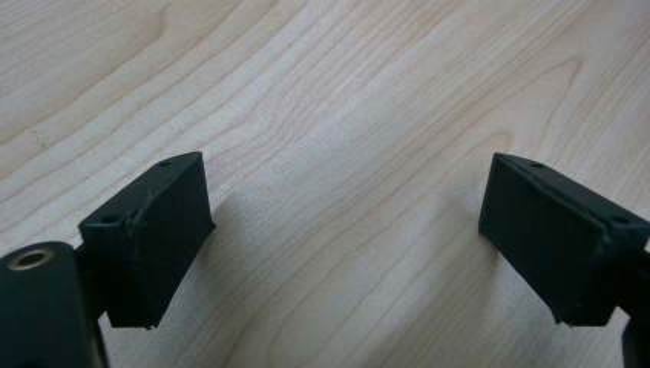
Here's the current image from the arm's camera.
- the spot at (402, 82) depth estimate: 12 cm.
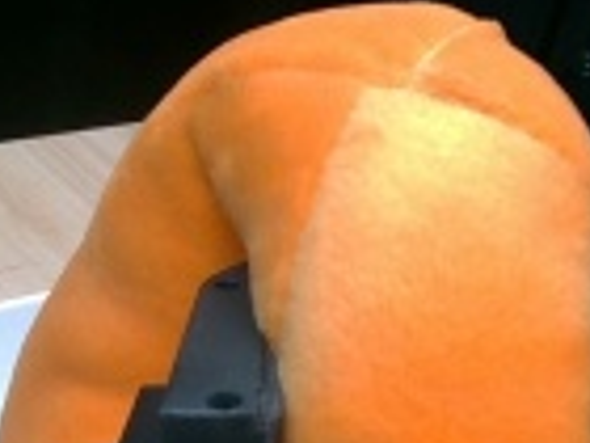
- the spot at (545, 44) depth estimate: 162 cm.
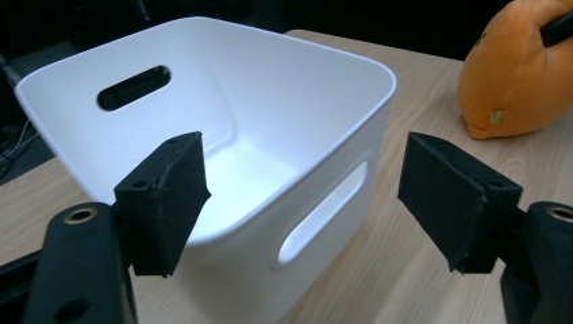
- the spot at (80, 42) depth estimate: 130 cm.
